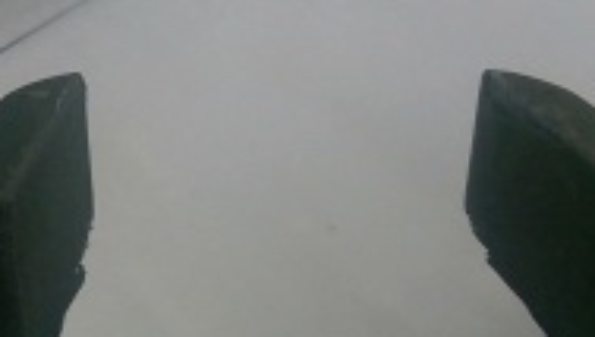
Is the spot at pixel <105, 118> nearer the camera than the spot at pixel <580, 244>, or is it the reverse?
A. the spot at pixel <105, 118> B. the spot at pixel <580, 244>
Answer:
B.
Determine whether the spot at pixel <152, 303> is located at a distance greater than 10 centimeters from the camera.
A. No B. Yes
Answer:
B.
What is the distance between the camera and the spot at pixel <225, 322>?
A. 37 centimeters B. 21 centimeters
Answer:
B.
the depth at the spot at pixel <121, 262>?
A. 21 centimeters B. 45 centimeters
Answer:
A.
Tell me how far it is between the spot at pixel <181, 300> and the spot at pixel <288, 196>.
A. 8 centimeters B. 5 centimeters
Answer:
B.
